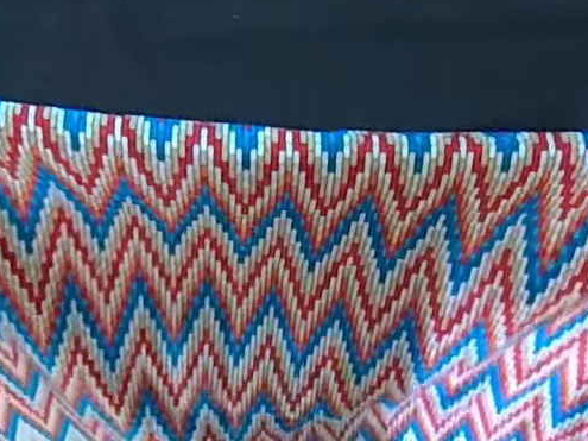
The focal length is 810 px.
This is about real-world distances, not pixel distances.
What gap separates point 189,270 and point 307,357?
9.7cm

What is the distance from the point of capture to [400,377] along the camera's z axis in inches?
19.46

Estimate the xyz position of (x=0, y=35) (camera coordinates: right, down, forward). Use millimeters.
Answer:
(-223, -140, 604)

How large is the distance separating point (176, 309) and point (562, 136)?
0.763 ft

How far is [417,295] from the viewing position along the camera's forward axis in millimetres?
439

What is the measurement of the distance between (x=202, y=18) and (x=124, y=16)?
6.0cm

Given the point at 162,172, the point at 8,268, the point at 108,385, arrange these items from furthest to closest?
the point at 108,385 → the point at 8,268 → the point at 162,172

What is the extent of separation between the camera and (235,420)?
544 mm

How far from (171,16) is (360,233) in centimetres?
29.3

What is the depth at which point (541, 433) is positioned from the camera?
591 mm

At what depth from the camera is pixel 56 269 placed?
439mm

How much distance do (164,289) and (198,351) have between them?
56 mm

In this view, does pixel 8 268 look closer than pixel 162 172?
No

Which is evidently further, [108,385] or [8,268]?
[108,385]

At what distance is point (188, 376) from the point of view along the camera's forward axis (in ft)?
1.669

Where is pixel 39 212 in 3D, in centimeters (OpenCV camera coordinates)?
(-13.2, -0.4, 41.5)

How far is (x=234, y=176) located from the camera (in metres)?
0.368

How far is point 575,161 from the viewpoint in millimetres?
365

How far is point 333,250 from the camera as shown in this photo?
42.4cm

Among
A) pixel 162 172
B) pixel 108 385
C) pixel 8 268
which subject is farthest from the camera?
pixel 108 385

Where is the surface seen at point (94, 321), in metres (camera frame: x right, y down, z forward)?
(-0.116, 0.059, 0.466)

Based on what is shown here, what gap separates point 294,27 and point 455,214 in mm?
289
